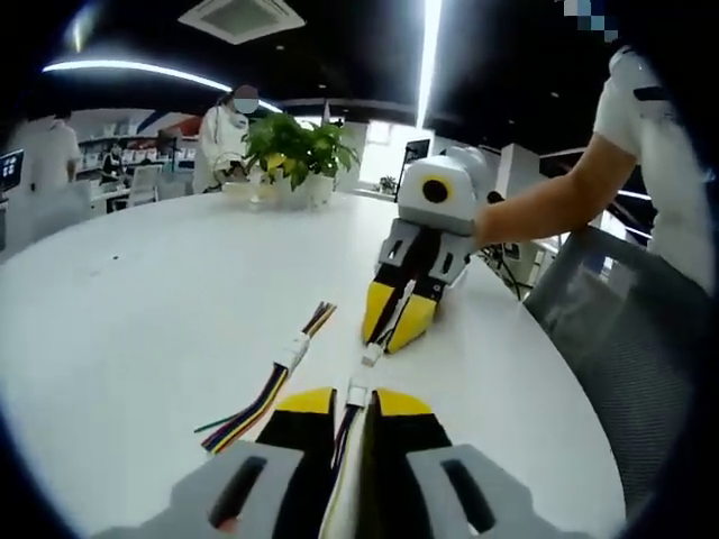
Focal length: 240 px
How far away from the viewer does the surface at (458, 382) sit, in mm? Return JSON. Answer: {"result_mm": 147}
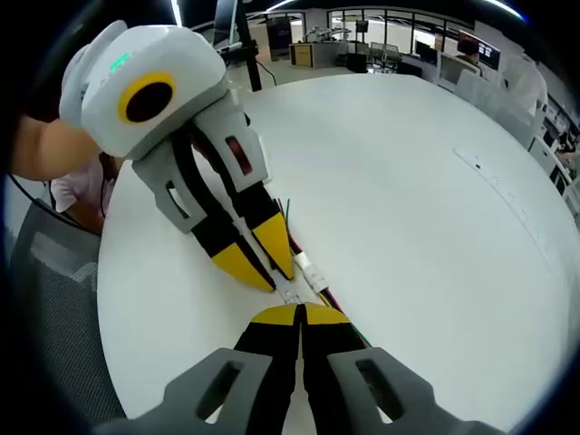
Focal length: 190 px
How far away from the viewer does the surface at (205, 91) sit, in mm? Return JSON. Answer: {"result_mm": 71}
